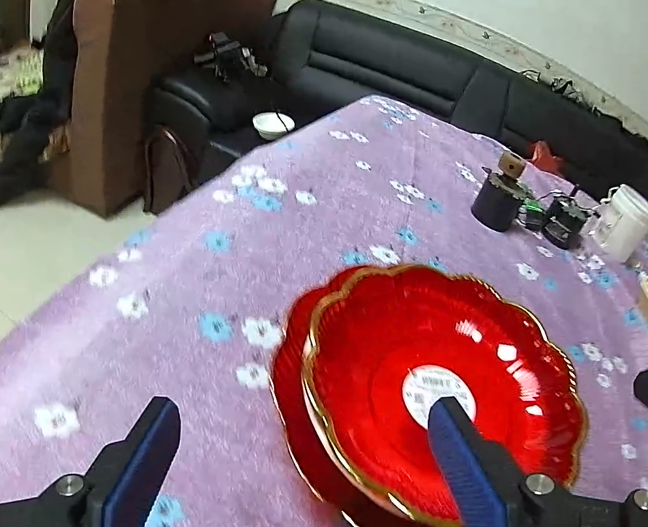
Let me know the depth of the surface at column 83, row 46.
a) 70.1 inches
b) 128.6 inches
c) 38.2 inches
c) 38.2 inches
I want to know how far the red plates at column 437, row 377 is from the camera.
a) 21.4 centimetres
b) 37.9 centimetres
a) 21.4 centimetres
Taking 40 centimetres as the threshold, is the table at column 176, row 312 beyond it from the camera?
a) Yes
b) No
b) No
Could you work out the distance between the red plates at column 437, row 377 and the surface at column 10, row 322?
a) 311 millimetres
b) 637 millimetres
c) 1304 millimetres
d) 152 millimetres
c) 1304 millimetres
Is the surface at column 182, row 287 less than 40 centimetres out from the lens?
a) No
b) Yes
b) Yes
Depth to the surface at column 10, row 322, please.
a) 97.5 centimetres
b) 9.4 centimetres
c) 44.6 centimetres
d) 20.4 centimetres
a) 97.5 centimetres
